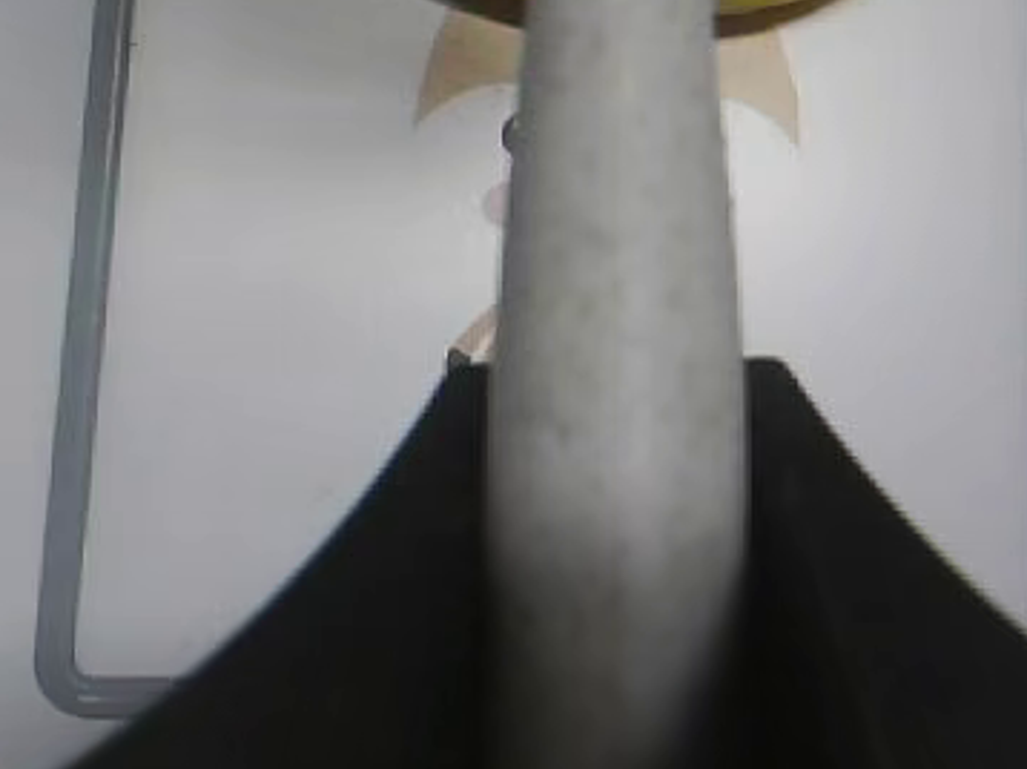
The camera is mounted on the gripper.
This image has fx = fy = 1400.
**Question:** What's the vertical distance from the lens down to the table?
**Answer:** 12.6 inches

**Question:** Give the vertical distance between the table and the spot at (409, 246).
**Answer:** 0.0 inches

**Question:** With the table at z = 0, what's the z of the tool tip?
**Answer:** 7.8 inches

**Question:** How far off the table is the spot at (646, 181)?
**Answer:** 8.8 inches

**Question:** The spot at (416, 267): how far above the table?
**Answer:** 0.0 inches

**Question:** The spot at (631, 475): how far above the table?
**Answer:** 9.1 inches

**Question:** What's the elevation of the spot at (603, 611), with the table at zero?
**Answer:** 9.1 inches

